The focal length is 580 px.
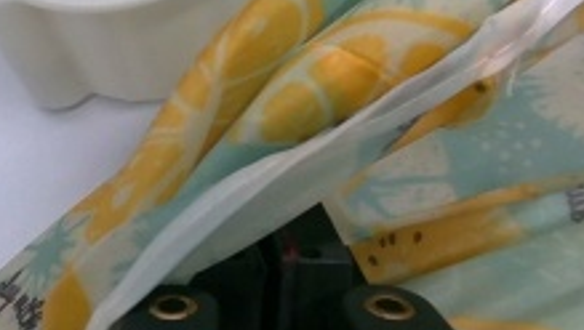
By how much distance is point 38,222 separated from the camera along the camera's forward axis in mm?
113

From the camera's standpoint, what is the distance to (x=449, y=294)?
0.094m

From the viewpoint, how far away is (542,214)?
10.1cm

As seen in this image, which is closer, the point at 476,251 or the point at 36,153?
the point at 476,251

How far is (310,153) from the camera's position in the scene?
0.072 metres

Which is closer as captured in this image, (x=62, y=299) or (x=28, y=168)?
(x=62, y=299)

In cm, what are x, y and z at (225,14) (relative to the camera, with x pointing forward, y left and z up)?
(10.6, 1.2, 2.7)

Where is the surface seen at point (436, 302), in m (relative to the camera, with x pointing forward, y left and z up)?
(0.094, -0.022, -0.021)

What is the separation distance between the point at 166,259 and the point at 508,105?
2.82 inches

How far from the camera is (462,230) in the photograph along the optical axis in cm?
9.9

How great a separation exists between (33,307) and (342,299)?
4.4 cm

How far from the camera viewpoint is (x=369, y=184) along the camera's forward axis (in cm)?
10.2

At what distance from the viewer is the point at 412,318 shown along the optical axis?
0.070 meters

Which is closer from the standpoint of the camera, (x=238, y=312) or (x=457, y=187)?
(x=238, y=312)

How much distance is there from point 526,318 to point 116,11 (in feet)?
0.261

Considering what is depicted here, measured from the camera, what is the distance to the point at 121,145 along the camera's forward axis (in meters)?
0.121
